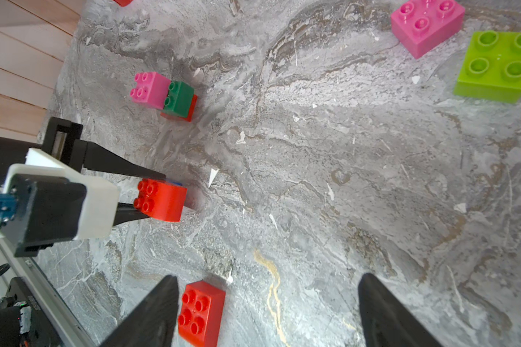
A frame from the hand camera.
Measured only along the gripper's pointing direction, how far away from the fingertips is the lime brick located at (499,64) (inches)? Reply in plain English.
The lime brick located at (499,64) lies ahead of the gripper tips, along the gripper axis, by 3.4 in.
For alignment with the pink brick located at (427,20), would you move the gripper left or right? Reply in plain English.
To bring the tool in line with the pink brick located at (427,20), nudge it right.
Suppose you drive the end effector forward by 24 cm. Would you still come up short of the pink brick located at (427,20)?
no
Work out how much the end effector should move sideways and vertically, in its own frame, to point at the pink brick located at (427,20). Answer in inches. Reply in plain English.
The alignment correction needed for the pink brick located at (427,20) in the end effector's frame is 4.1 in to the right and 3.5 in up.
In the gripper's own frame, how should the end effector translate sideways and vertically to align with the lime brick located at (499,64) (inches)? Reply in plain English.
To center the lime brick located at (499,64) on the tool axis, the gripper moves 5.2 in to the right and 2.6 in up.
